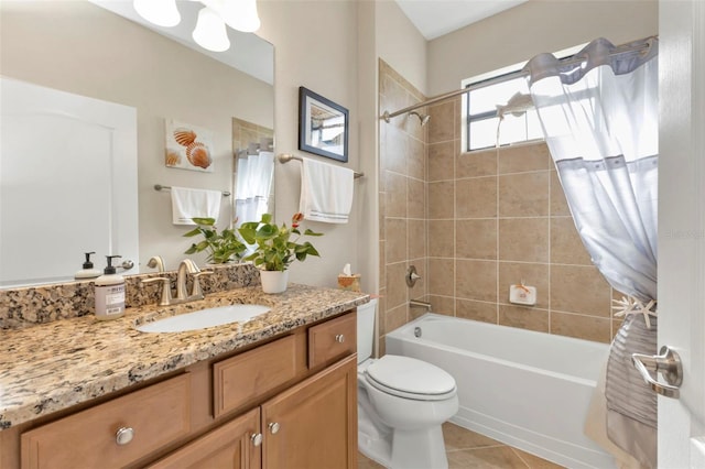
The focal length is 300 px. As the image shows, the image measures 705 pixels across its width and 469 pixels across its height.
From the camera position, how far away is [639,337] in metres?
1.31

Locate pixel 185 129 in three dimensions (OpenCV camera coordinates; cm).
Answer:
(-64, -40, 114)

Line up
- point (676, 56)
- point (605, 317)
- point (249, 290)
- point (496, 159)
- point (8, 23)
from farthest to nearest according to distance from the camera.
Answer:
point (496, 159), point (605, 317), point (249, 290), point (8, 23), point (676, 56)

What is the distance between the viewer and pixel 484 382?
177 centimetres

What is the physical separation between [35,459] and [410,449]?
4.86 feet

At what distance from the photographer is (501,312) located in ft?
7.68

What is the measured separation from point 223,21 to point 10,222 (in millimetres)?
1015

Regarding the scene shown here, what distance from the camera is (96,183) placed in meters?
0.93

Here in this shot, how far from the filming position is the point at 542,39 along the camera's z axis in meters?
2.17

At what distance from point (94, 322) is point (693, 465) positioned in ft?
4.21

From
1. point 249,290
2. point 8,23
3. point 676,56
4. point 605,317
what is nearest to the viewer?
point 676,56

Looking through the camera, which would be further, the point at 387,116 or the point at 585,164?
the point at 387,116

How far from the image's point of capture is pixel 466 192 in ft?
8.17

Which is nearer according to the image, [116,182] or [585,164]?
[116,182]

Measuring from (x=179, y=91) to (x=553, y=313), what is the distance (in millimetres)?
2581

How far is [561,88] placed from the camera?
4.91ft

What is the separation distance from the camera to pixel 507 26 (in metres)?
2.29

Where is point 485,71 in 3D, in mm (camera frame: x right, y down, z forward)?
(1063, -1309, 2398)

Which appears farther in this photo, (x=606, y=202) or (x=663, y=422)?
(x=606, y=202)

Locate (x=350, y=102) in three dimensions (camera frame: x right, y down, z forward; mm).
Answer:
(-11, -890, 2025)

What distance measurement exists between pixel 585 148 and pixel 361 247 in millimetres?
1322

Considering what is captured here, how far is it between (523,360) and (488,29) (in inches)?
100

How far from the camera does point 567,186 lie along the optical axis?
59.6 inches
